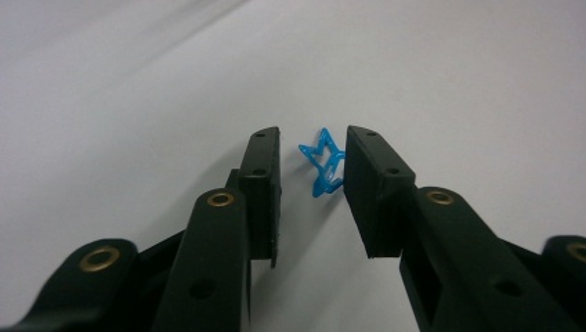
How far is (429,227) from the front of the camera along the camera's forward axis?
2.53 inches

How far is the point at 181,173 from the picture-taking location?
109 mm

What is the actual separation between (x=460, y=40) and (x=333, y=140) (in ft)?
0.326

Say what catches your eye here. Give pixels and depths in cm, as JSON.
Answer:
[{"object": "blue star", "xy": [321, 162], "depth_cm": 11.9}]

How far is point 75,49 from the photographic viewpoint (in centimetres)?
11.7

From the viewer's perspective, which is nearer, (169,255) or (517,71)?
(169,255)

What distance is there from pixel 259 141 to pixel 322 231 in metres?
0.042

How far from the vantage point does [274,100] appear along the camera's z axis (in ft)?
0.412

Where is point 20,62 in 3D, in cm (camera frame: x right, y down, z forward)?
(-10.2, -3.9, 11.2)

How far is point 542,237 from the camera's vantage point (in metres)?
0.125

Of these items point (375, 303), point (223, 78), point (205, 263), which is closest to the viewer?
point (205, 263)

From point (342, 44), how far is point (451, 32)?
2.61 inches

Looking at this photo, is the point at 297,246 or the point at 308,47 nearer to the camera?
the point at 297,246

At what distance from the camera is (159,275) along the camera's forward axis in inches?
2.54

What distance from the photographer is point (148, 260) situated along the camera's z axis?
64mm

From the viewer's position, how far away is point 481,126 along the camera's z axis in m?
0.141

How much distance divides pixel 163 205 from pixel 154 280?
0.044m

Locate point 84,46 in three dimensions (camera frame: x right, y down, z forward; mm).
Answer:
(-83, -48, 119)
